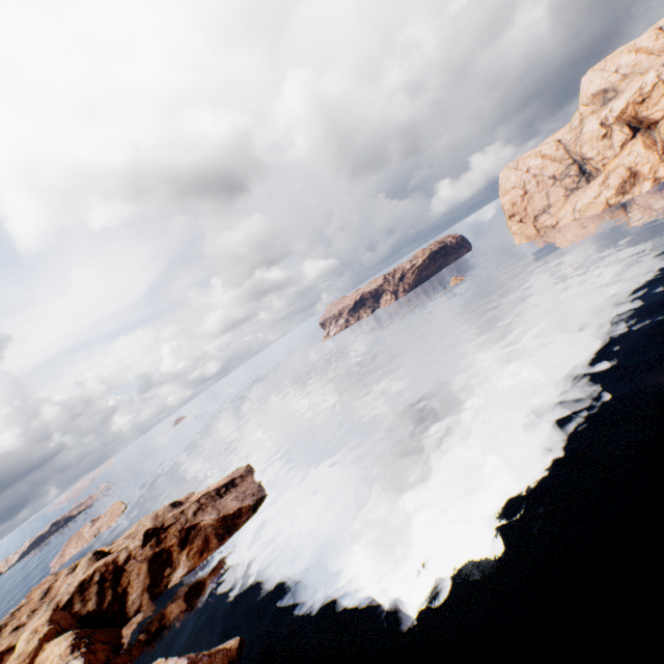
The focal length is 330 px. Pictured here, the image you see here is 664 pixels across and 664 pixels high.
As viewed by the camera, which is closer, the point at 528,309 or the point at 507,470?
the point at 507,470

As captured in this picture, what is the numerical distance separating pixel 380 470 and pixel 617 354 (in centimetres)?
3643

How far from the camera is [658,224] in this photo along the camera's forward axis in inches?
2795

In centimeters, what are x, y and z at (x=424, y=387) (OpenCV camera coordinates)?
(1909, 1141, 6825)

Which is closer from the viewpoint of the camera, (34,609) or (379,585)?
(379,585)

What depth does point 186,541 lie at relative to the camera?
60.8 metres

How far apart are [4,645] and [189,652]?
39.2 meters

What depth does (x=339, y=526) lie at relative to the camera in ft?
151

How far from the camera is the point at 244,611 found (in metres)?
42.5

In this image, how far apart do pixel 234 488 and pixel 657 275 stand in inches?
3546

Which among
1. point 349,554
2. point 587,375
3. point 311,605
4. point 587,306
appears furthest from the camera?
point 587,306

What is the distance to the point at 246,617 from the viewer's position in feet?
136

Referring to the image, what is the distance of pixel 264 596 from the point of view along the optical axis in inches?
1689

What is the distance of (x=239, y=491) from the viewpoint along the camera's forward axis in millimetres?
72125

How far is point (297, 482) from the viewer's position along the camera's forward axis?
6450 cm

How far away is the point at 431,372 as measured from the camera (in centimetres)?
7262

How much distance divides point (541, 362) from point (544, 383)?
6.05 meters

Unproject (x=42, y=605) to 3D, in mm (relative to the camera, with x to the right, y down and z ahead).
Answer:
(-56228, 53009, 64375)

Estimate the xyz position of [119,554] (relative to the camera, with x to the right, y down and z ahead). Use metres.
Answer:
(-38.52, 40.41, 60.28)

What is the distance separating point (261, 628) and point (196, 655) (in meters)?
9.64

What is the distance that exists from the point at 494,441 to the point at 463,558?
1597 centimetres

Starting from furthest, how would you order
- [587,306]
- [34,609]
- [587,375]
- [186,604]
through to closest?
[34,609], [587,306], [186,604], [587,375]

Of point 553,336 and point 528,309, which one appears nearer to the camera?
point 553,336
